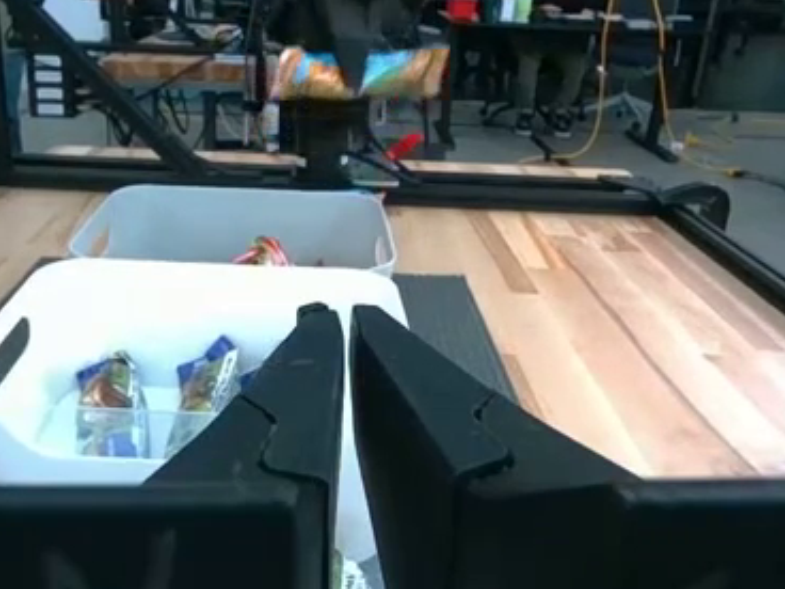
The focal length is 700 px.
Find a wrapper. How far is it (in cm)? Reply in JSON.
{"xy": [114, 423], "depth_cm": 34.1}
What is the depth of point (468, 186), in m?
0.78
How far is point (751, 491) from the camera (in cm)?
3.6
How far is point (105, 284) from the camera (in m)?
0.39
